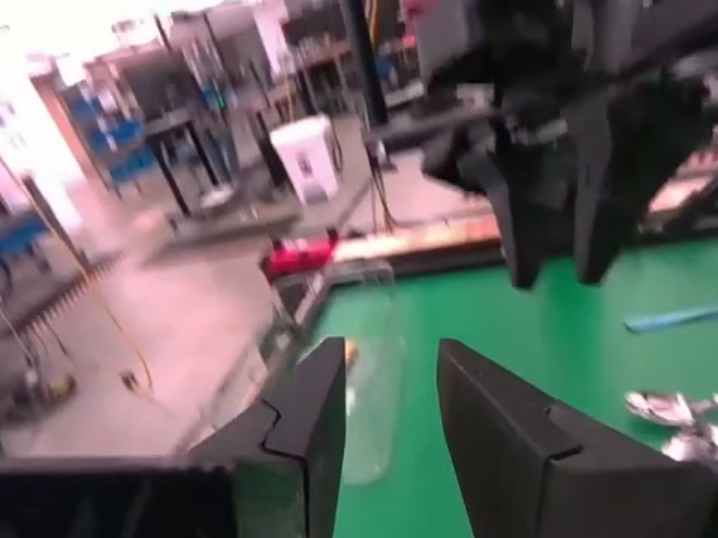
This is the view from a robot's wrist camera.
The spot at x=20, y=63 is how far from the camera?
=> 15 ft
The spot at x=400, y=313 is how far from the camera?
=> 2 ft
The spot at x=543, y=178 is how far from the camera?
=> 1 ft
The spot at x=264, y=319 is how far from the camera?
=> 9 ft
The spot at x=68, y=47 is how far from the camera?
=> 16 ft
